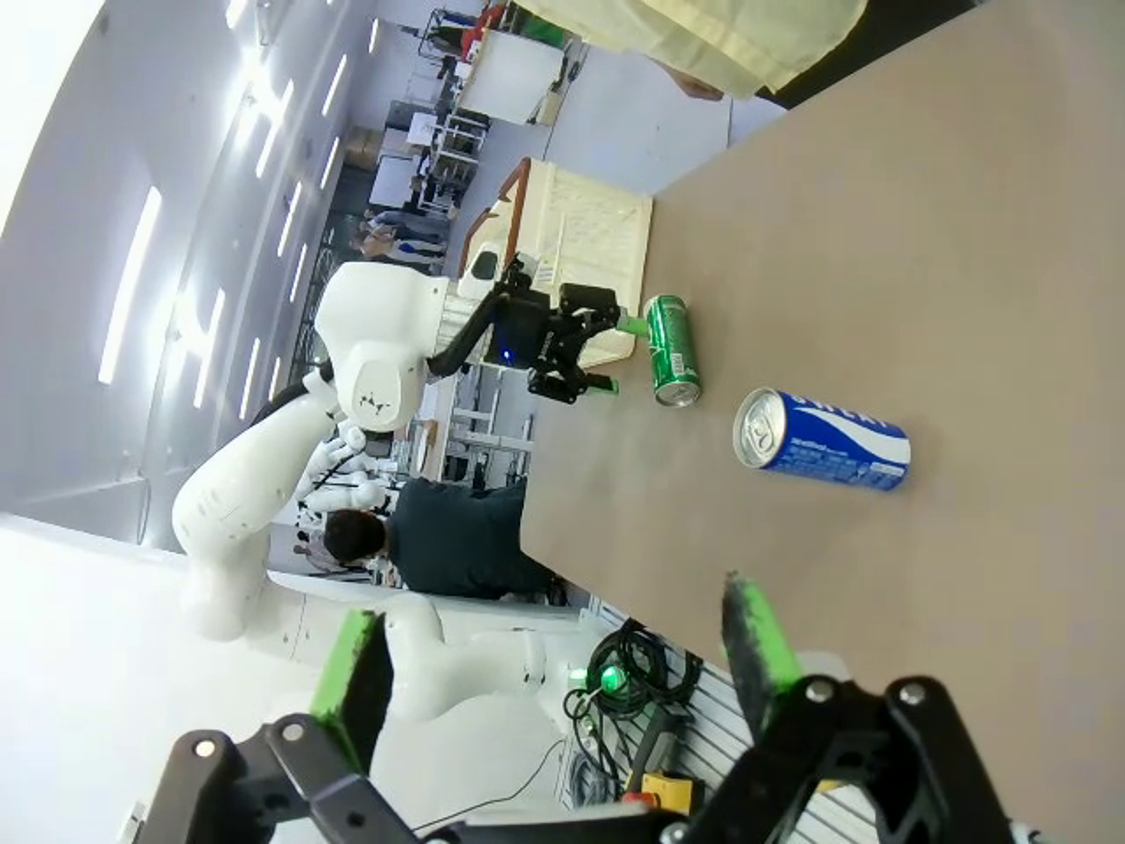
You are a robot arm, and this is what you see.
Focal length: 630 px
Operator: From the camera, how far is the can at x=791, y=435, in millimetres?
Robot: ~378 mm.
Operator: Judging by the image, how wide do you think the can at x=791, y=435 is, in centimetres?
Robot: ~4.9 cm.
